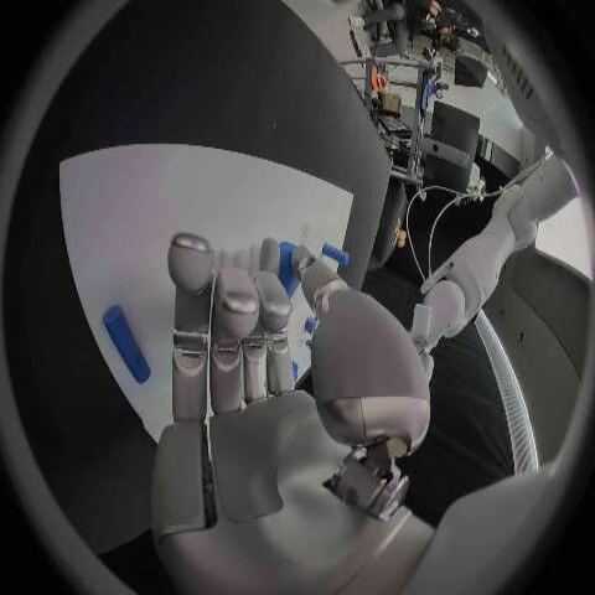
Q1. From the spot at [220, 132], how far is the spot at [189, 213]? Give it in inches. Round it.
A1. 2 in

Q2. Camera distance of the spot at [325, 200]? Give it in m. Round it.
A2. 0.22 m

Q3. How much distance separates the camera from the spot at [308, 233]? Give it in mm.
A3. 218 mm

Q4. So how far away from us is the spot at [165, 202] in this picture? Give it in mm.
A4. 83 mm

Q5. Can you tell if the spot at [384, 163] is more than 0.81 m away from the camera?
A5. No

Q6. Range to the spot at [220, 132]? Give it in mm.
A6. 93 mm

